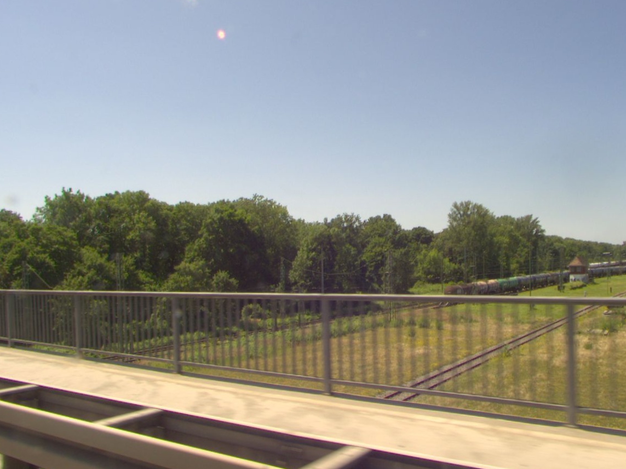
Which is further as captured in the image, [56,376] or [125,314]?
[125,314]

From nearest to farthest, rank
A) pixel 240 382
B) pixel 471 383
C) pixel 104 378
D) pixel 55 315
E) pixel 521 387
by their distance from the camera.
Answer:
pixel 104 378 → pixel 55 315 → pixel 521 387 → pixel 471 383 → pixel 240 382

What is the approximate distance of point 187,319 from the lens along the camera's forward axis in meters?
6.84

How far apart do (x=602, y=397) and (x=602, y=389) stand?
2.32 m

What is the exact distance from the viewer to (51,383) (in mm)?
6619

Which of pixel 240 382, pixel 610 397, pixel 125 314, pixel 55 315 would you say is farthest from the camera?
pixel 240 382

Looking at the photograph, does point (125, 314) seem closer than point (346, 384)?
Yes

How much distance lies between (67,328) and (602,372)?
4586 centimetres

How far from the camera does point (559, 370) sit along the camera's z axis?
44950 millimetres

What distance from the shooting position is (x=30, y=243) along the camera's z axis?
82576mm

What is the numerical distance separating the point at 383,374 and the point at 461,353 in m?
13.2

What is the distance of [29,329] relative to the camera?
30.8ft

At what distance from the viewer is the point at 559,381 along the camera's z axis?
40821 millimetres

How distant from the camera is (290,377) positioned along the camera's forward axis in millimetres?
45505

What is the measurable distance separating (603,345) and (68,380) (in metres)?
61.1

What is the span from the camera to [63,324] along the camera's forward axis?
8488 mm

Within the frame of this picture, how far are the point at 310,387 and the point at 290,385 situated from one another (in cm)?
176

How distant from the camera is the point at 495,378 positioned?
41.6m

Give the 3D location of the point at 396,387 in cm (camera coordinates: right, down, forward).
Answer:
(676, 1175, 4192)

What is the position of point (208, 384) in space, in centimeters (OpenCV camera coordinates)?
(-840, 1173, 4336)

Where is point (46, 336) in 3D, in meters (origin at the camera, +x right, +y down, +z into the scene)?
(-4.29, 1.59, 8.87)

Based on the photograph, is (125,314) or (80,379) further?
(125,314)

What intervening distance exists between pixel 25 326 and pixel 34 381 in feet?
10.1
